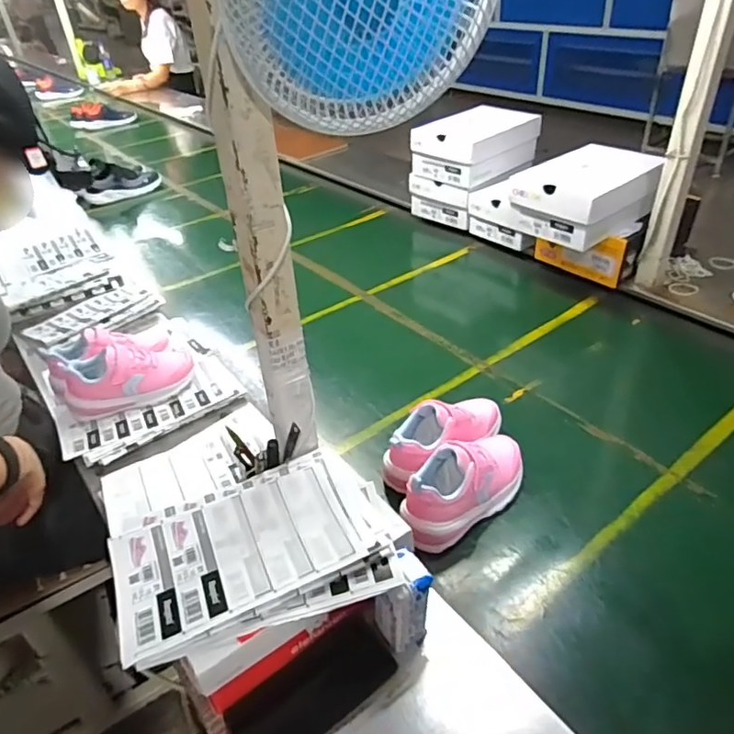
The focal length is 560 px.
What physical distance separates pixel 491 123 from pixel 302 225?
780 mm

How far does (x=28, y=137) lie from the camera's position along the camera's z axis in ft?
2.40

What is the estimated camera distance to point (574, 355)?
120.3 centimetres

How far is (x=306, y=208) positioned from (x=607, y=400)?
1.21 m

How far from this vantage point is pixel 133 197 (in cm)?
184.7

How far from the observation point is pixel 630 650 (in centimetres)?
62.1

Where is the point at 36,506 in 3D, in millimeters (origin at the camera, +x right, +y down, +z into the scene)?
(-468, 197, 797)

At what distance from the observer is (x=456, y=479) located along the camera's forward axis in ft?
2.39

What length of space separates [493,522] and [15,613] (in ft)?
2.49

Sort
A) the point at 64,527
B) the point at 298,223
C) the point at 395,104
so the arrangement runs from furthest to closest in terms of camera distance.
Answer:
the point at 298,223 > the point at 64,527 > the point at 395,104

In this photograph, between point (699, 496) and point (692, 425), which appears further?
point (692, 425)

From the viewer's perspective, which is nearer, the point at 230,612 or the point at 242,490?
the point at 230,612

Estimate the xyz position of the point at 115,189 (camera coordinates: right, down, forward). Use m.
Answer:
(-0.816, -0.576, 1.792)

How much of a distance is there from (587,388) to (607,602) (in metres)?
0.61

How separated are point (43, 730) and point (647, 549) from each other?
1.14m

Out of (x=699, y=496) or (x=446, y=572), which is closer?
(x=446, y=572)

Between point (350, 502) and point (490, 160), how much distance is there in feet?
3.49

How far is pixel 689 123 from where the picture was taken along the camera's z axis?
1.00 m

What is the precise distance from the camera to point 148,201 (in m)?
1.93

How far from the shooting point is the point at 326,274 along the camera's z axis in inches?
50.92

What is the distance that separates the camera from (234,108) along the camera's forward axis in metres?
0.45

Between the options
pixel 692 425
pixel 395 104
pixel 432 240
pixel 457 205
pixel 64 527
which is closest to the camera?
pixel 395 104

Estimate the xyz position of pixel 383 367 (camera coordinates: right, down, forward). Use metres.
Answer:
(0.030, -0.001, 1.035)
